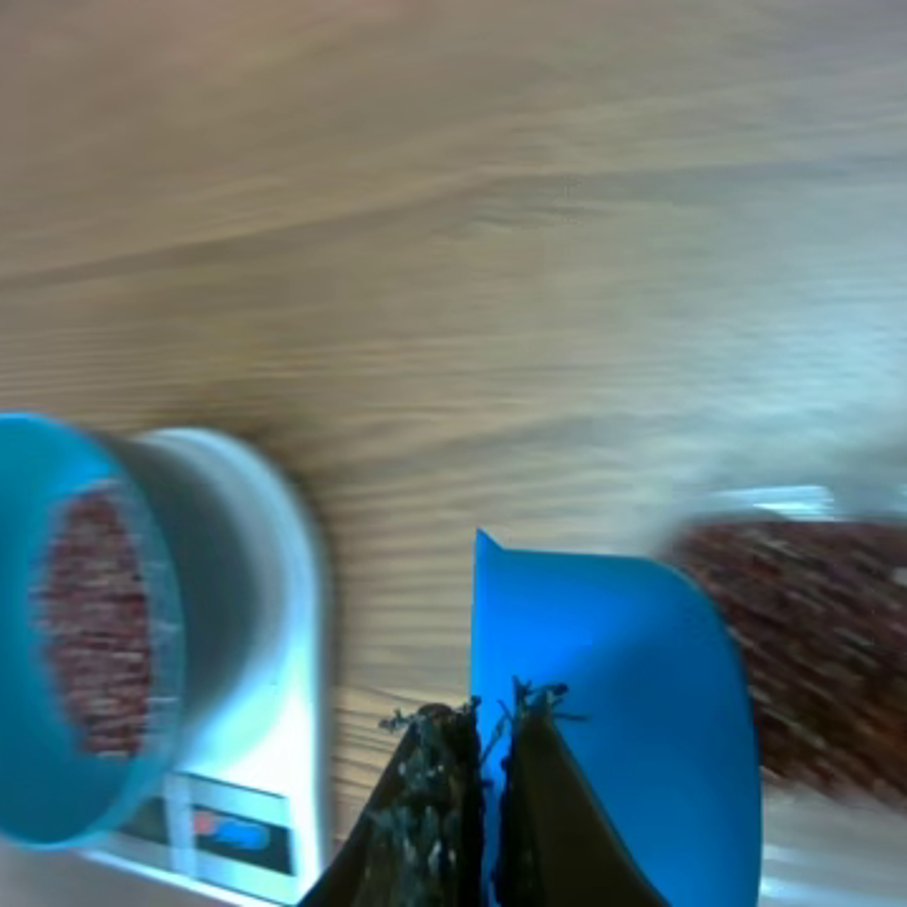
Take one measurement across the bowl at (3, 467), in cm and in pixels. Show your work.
Actual size: about 16.8 cm
Opposite edges: (5, 414), (67, 845)
Size in pixels = sqrt((67 - 5)^2 + (845 - 414)^2) = 435 px
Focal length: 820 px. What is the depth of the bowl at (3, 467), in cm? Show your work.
Depth = focal length * actual size / size in pixels = 820 * 16.8 / 435 = 31.7 cm
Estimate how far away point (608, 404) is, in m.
0.321
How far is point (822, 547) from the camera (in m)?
0.255
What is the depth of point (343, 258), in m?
0.373
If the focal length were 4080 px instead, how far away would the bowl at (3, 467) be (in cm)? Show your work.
Depth = focal length * actual size / size in pixels = 4080 * 16.8 / 435 = 157.6 cm
